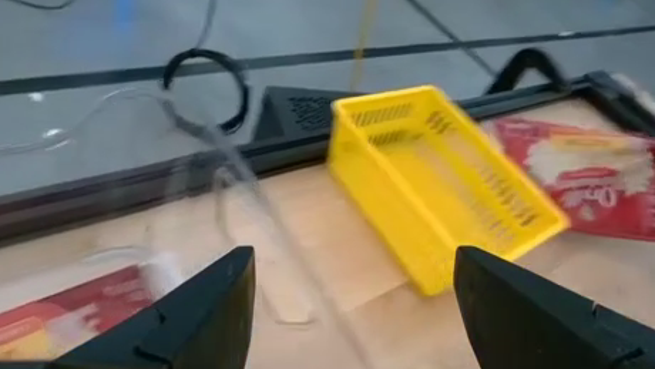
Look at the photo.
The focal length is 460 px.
Does the gap between the lens and the surface at column 235, row 252 exceed 0.06 m?
yes

i need the depth for the surface at column 635, row 76
The photo places the surface at column 635, row 76 at a depth of 3.09 m.

The surface at column 235, row 252 from the surface at column 635, row 76, distance?
The real-world distance between the surface at column 235, row 252 and the surface at column 635, row 76 is approximately 3.70 m.

